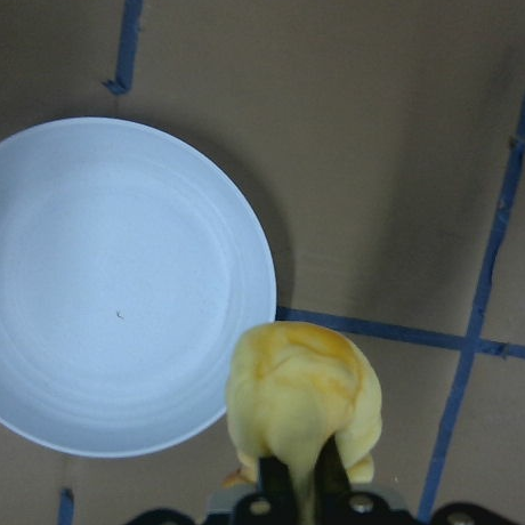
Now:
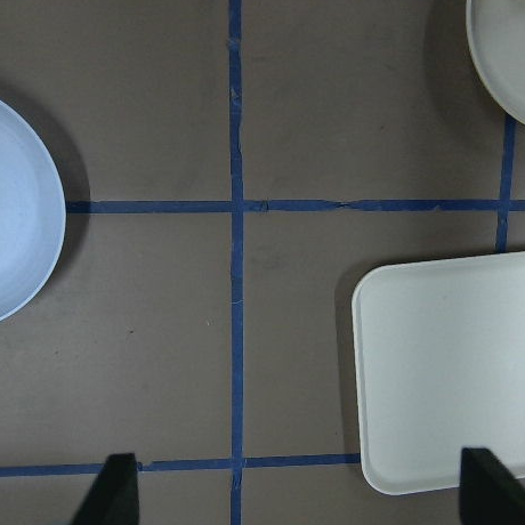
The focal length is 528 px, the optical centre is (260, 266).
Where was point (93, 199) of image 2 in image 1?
[294, 305]
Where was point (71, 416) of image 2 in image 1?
out of view
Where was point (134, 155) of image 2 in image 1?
[358, 261]
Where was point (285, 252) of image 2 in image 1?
[513, 410]
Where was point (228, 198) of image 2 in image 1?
[462, 333]
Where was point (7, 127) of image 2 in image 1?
[213, 201]
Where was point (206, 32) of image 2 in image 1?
[488, 123]
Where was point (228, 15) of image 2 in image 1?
[522, 107]
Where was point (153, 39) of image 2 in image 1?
[421, 120]
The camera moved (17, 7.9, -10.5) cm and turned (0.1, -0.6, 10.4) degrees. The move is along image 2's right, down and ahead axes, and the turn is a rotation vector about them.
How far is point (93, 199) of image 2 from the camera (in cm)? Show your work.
In image 1: (294, 305)
Lens distortion: small
Corrected for the turn = (294, 305) rotated by (-0.1, 0.6, -10.4) degrees = (306, 299)
Parallax in x = 306 - 93 = 213 px
Pixels from centre = 306 - 260 = 46 px
Depth = (focal length * move right - pixels from centre * move ahead) / parallax = (528 * 17 - 46 * (-10.5)) / 213 = (8976 - (-483)) / 213 = 9459 / 213 = 44.4 cm
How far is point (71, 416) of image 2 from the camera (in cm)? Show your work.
In image 1: out of view, so can't triangulate
Depth by eye ~ 47.5 cm
